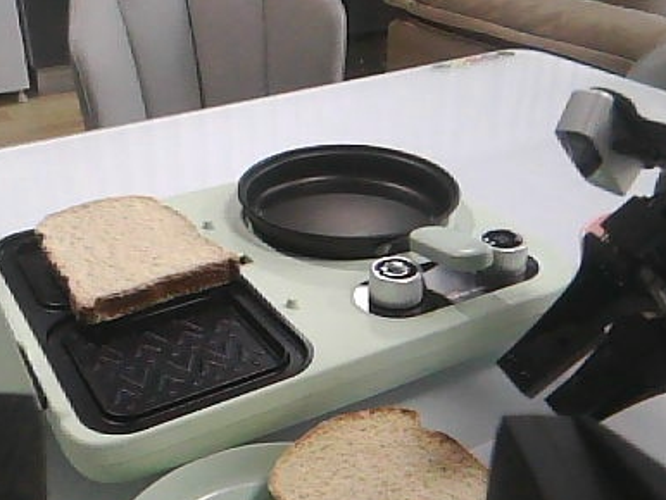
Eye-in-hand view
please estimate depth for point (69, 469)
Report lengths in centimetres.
around 46.9 cm
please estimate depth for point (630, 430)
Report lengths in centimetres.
around 52.0 cm
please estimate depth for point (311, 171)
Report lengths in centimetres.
around 69.1 cm
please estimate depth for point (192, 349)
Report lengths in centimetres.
around 48.8 cm
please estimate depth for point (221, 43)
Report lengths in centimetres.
around 148.8 cm
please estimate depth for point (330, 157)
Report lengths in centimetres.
around 69.6 cm
